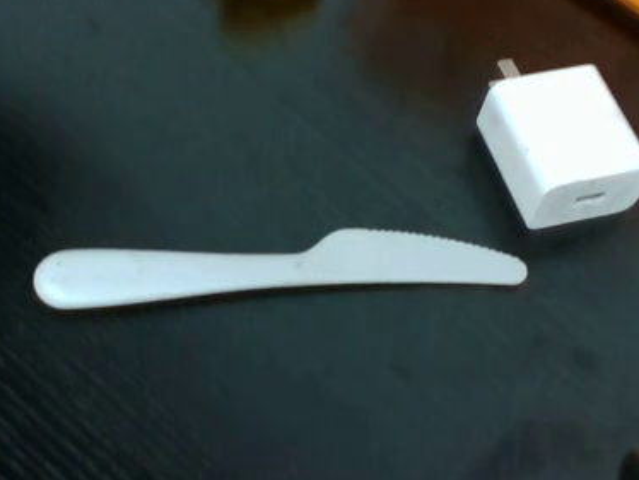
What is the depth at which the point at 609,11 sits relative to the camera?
0.47 m

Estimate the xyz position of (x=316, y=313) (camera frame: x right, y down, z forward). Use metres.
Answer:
(-0.001, 0.026, 0.368)

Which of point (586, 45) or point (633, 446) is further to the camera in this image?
point (586, 45)

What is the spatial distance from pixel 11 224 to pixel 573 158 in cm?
20.6

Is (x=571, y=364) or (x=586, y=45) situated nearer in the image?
(x=571, y=364)

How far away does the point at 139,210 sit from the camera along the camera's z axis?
0.38m

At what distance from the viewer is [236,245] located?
37.8cm

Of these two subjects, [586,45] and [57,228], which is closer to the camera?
[57,228]

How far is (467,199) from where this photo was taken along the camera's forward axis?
1.329 ft

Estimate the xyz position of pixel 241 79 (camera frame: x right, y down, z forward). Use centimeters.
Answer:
(-3.2, -6.5, 42.1)

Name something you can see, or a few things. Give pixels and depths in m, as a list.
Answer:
- grey-blue knife (274, 270): 0.372 m

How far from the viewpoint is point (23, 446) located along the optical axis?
327 mm

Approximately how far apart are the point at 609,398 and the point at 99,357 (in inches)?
6.97

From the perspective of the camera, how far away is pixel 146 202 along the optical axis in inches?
15.04

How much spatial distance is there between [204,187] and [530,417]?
145 mm

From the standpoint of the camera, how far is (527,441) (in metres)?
0.35

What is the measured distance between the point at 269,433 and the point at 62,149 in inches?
5.33

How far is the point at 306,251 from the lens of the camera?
38.0 cm
